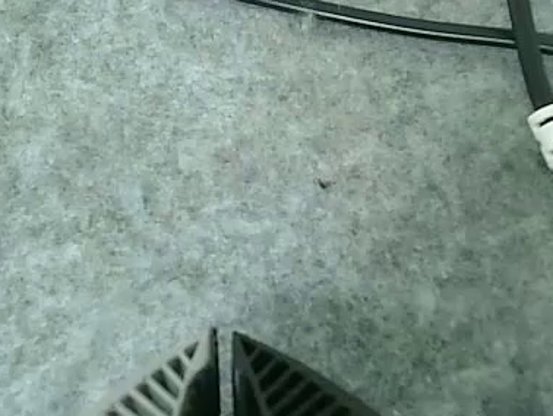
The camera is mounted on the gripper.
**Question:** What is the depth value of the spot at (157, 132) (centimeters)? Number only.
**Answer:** 16.5

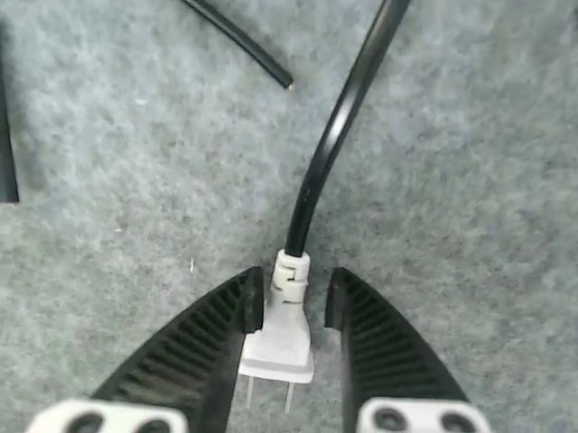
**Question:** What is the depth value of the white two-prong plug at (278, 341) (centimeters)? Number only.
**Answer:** 12.5

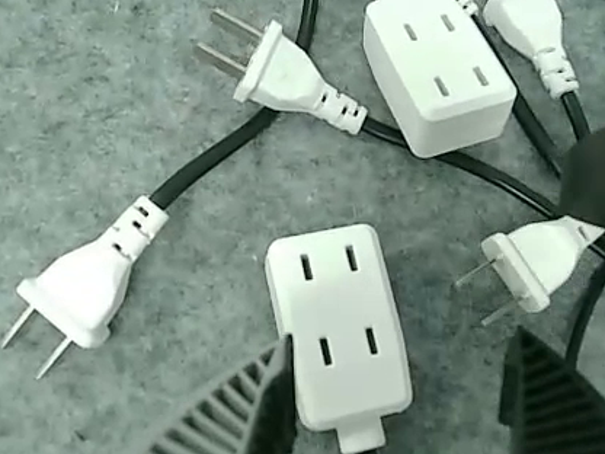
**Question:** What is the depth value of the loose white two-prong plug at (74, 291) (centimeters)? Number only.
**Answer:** 14.9

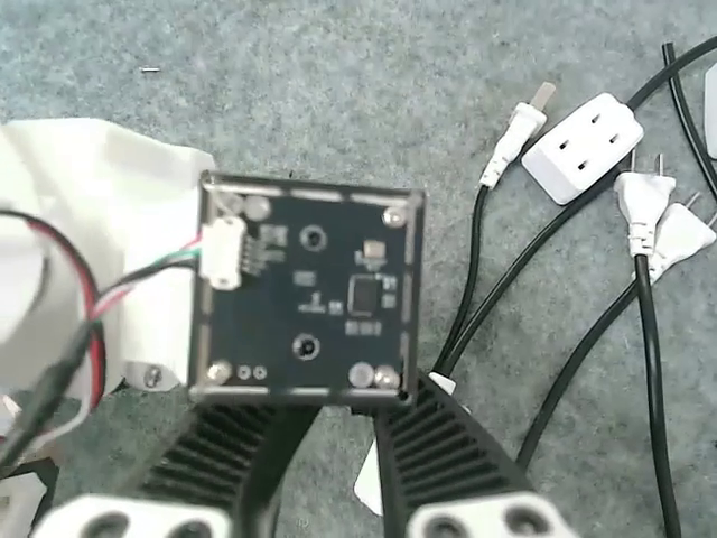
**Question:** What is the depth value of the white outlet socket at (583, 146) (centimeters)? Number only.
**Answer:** 22.2

